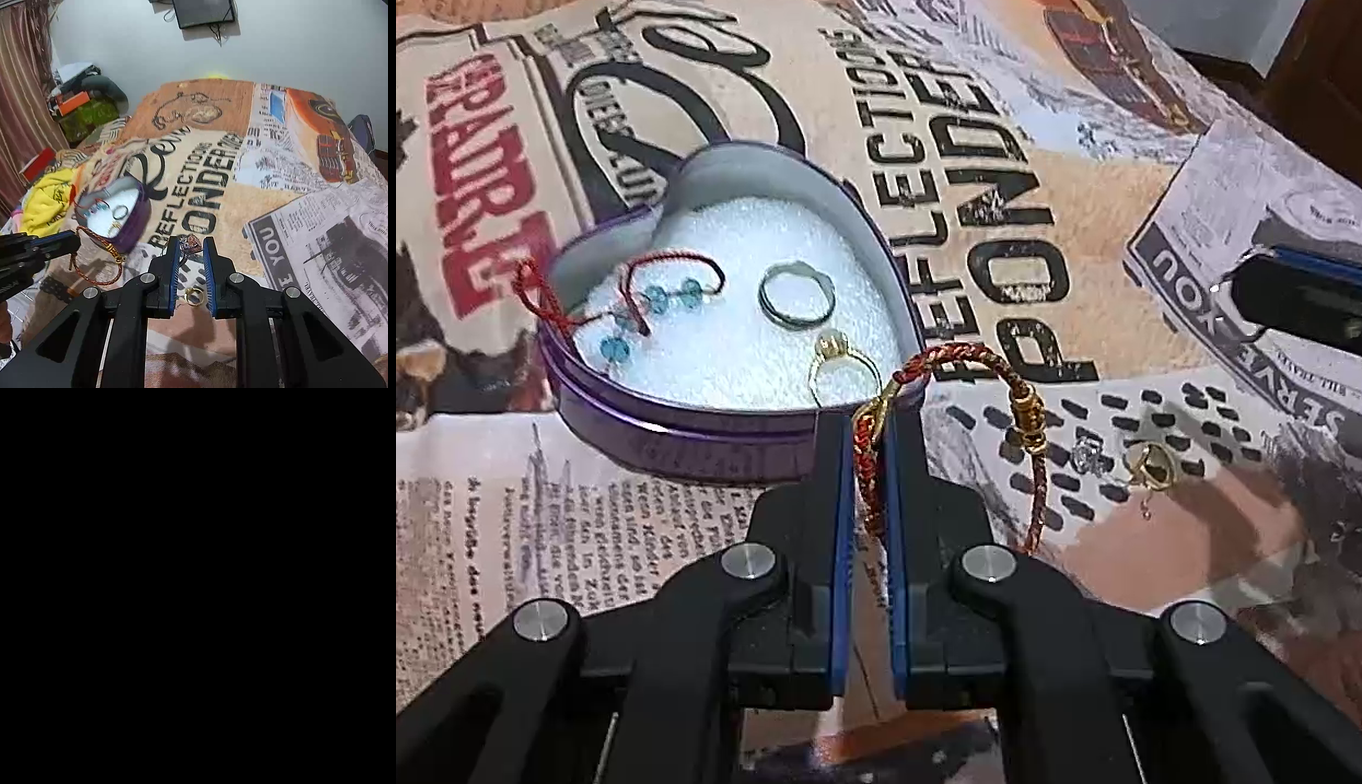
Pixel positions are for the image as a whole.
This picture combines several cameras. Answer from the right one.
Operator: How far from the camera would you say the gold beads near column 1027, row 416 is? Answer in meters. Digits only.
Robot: 0.156
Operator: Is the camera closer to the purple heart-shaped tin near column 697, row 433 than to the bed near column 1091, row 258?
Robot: yes
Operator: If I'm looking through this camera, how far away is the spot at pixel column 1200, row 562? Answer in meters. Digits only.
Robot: 0.199
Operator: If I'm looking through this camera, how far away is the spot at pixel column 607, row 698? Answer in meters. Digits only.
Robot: 0.069
